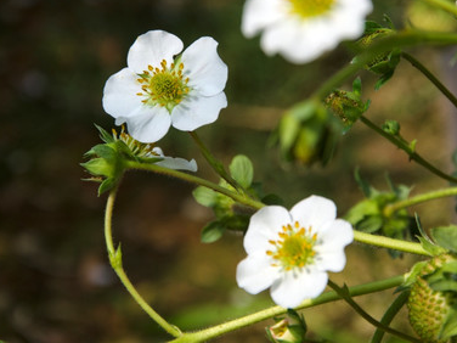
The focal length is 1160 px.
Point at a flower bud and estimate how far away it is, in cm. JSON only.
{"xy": [308, 133], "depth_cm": 24.5}
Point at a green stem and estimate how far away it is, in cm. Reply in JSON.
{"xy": [122, 273], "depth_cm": 29.8}
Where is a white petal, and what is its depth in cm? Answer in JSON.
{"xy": [294, 41], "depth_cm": 24.7}
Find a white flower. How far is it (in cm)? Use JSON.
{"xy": [312, 1], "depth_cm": 25.5}
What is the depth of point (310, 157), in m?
0.25
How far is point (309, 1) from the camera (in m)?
0.26
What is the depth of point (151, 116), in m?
0.31
